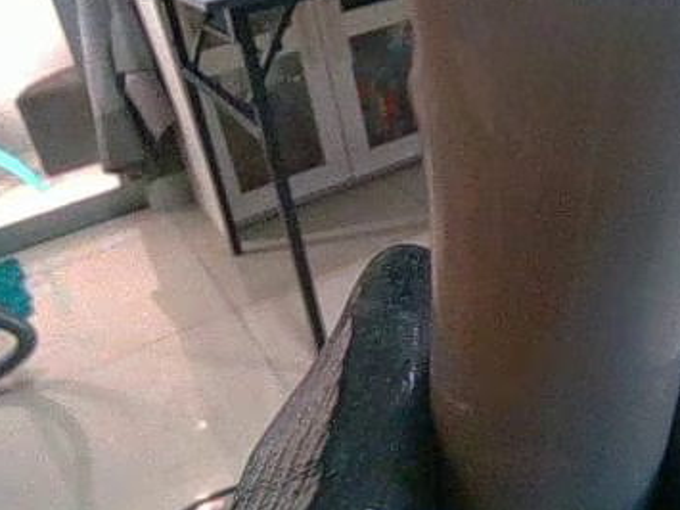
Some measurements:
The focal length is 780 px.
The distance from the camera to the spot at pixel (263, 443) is 7.1 centimetres.
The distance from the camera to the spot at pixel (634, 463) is 5.9 centimetres.
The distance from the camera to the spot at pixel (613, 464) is 5.9 centimetres.
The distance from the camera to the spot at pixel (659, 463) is 6.0 centimetres.
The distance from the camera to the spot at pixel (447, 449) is 6.3 centimetres.
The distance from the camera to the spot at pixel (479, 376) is 5.9 centimetres.
